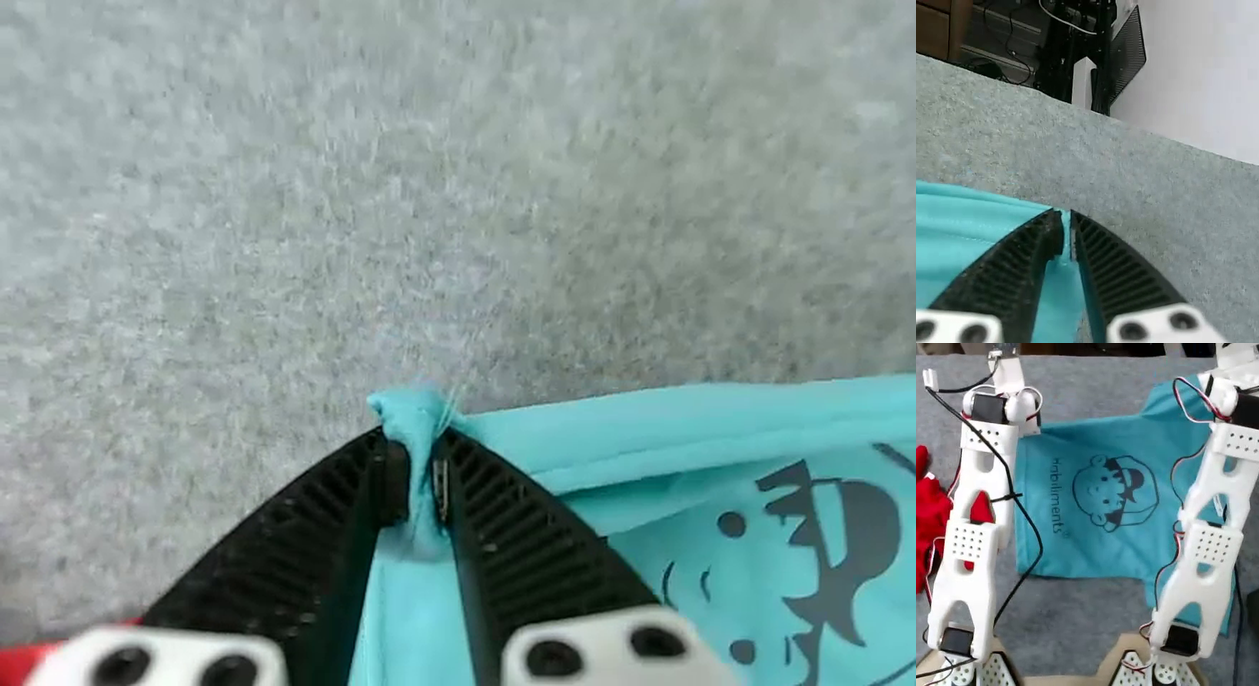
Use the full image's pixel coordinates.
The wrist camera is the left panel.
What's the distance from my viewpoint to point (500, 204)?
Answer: ~227mm.
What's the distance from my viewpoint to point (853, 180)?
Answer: ~239mm.
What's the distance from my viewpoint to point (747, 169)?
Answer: ~237mm.
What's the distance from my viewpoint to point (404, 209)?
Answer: ~225mm.
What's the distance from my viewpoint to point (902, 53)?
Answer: ~243mm.
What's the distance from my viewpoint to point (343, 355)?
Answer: ~220mm.
